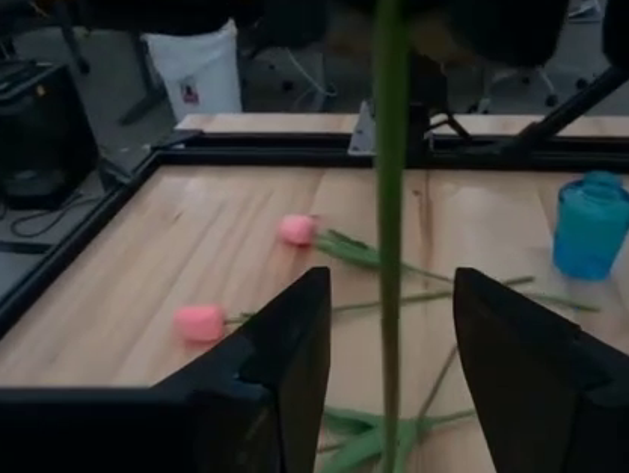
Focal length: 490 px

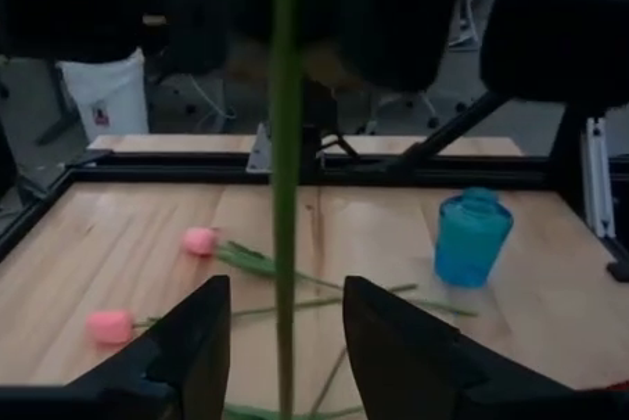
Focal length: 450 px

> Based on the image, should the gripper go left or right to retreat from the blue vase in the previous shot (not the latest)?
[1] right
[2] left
2
